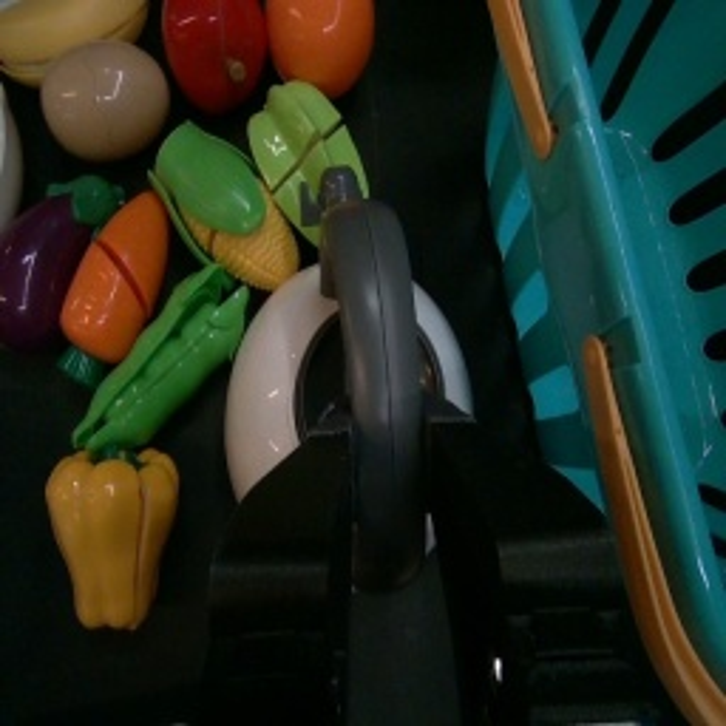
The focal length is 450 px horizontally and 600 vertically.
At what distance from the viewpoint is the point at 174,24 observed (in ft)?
0.704

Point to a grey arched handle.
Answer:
(364, 285)

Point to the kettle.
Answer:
(279, 412)

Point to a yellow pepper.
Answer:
(109, 540)

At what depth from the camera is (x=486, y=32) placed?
281 millimetres

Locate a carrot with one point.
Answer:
(129,270)

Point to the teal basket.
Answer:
[625,285]

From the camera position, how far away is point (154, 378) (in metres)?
0.198

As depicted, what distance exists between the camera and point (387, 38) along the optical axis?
0.890ft

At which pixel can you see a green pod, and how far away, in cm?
(168,355), 20.0 cm

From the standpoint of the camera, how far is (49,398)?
213mm

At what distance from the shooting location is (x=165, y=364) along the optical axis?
0.199 metres
